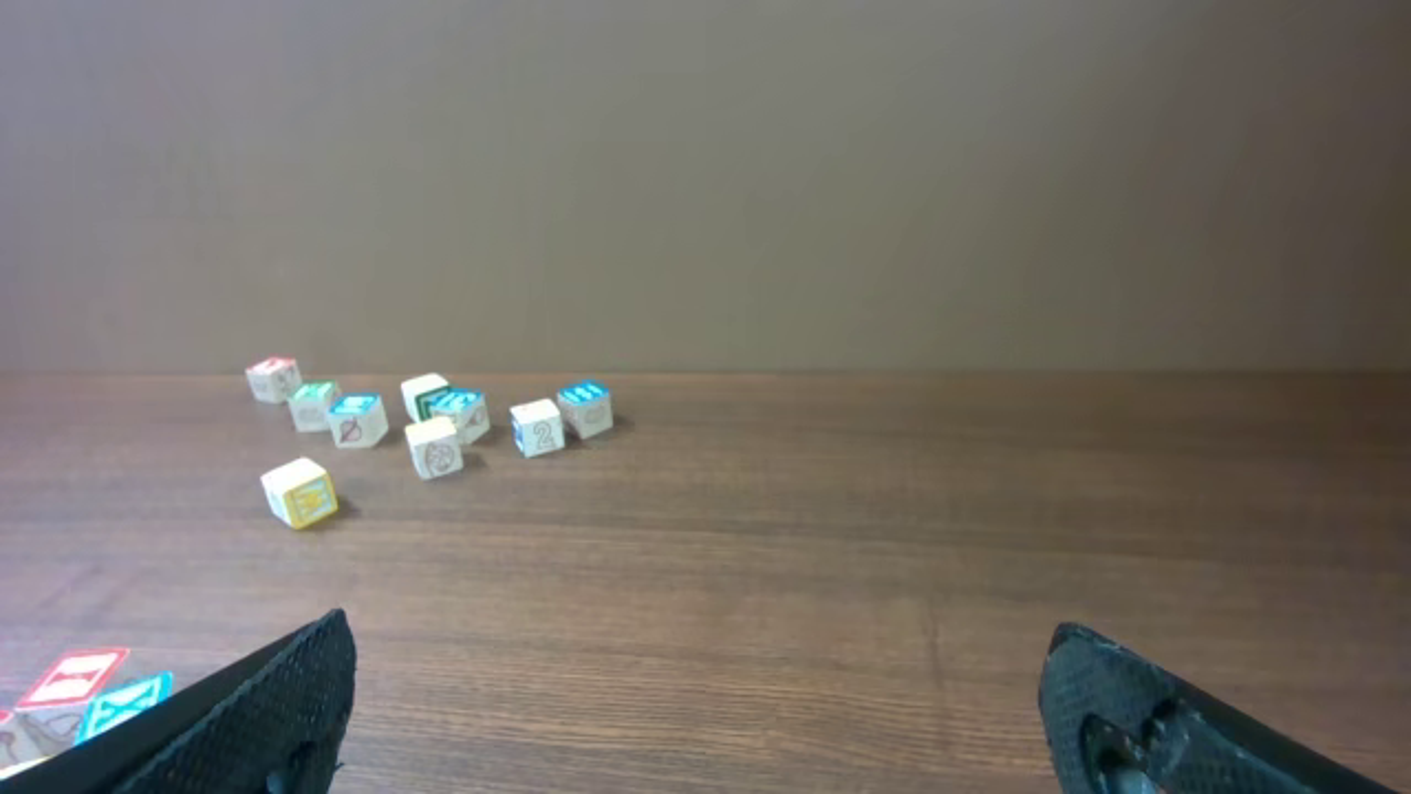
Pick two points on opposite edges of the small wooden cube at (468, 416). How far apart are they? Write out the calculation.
Actual span ≈ 4.1 cm
Edge pixels: (445, 393), (484, 432)
Apparent span = √((484 − 445)² + (432 − 393)²) = 55 px
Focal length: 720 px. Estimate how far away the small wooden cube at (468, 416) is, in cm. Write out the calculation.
Depth = focal length × actual span ÷ apparent span = 720 × 4.1 ÷ 55 = 53.7 cm
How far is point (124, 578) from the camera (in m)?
0.413
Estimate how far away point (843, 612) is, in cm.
36.0
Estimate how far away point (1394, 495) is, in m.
0.424
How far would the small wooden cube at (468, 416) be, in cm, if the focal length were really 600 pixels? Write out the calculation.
Depth = focal length × actual span ÷ apparent span = 600 × 4.1 ÷ 55 = 44.7 cm
